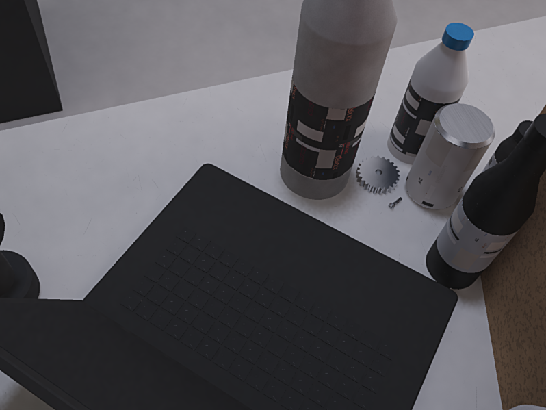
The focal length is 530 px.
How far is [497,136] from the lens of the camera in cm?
73.2

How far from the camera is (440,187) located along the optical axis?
24.12 inches

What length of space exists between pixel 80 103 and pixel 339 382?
1.56 meters

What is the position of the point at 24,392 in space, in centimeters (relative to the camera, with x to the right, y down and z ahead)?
(-23.3, 17.6, 49.7)

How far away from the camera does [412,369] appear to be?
0.52 m

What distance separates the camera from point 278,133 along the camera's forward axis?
27.80 inches

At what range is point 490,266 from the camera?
58.0 centimetres

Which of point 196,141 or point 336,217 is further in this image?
point 196,141

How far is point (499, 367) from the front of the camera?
0.54 meters

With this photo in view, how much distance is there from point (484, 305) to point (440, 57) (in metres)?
0.28

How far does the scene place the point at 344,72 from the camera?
1.587 ft

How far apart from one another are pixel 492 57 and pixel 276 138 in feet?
1.28

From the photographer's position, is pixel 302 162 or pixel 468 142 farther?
pixel 302 162

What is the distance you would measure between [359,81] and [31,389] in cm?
36.5

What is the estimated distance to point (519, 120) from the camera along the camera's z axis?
2.470 ft

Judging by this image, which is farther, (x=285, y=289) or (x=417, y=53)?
(x=417, y=53)

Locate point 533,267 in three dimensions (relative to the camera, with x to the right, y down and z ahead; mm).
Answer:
(241, 58, 490)
